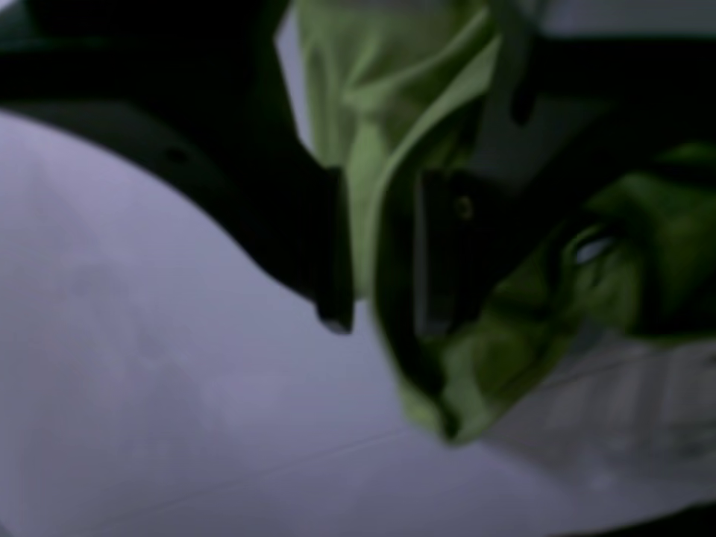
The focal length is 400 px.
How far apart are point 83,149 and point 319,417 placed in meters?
0.20

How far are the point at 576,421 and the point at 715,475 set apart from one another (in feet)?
0.37

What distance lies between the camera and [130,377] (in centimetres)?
26.9

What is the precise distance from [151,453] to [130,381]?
0.187 feet

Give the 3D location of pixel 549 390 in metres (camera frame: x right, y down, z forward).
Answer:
(0.123, 0.079, 0.249)

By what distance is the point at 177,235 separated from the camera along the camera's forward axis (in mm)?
235

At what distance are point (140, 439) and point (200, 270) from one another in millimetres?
134

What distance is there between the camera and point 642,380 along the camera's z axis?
0.24m

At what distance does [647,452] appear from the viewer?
0.846ft

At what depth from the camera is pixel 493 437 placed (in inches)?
10.39

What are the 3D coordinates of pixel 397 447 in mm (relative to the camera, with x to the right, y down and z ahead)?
(27, 123, 272)

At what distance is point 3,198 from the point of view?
0.24m

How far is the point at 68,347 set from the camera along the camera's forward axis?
0.868 ft

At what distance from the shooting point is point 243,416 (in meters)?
0.27

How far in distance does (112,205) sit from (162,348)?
0.295ft

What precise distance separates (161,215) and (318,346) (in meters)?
0.12

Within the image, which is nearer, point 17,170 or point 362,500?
point 17,170

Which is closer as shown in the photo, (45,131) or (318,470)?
(45,131)

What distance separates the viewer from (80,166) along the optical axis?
0.23 meters

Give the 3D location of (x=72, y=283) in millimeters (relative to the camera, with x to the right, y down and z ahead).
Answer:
(-166, 9, 250)
